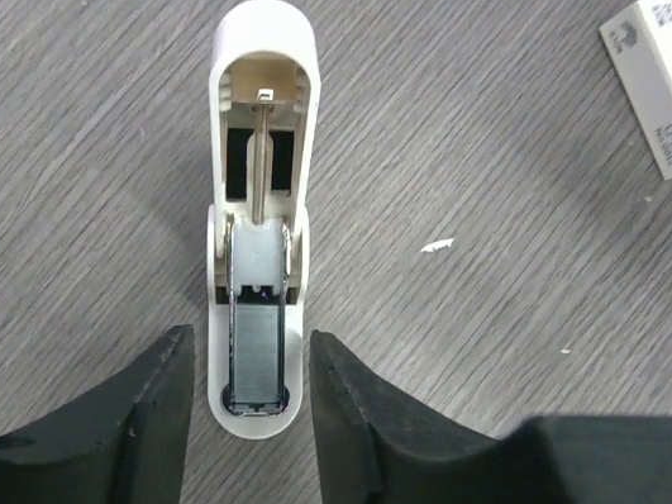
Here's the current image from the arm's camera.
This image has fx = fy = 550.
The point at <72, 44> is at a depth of 0.164 m.
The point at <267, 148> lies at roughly 0.123 m from the camera.
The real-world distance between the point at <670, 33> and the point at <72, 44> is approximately 0.181 m.
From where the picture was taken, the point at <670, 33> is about 0.178 m away.
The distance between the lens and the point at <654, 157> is 0.192 m.
